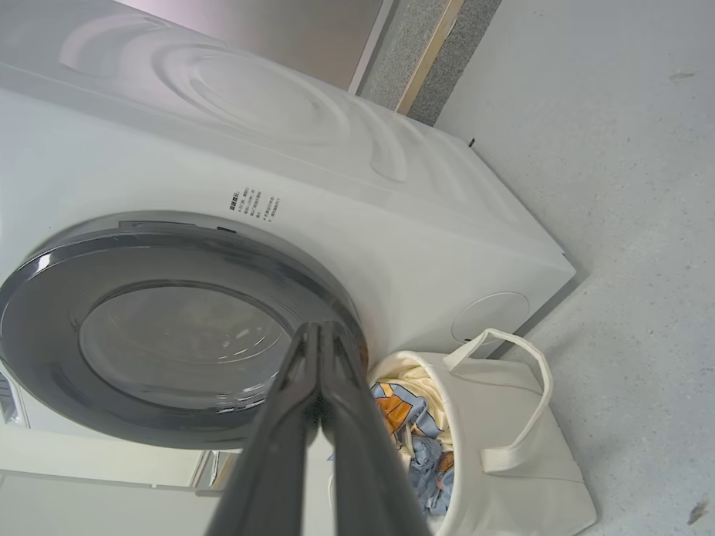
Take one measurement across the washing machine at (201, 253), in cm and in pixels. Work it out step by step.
Real span ≈ 71.3 cm
Opposite edges: (201, 35), (201, 448)
Span in pixels = 448 - 35 = 413 px
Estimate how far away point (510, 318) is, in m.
0.568
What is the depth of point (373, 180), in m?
0.470
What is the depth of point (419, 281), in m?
0.498
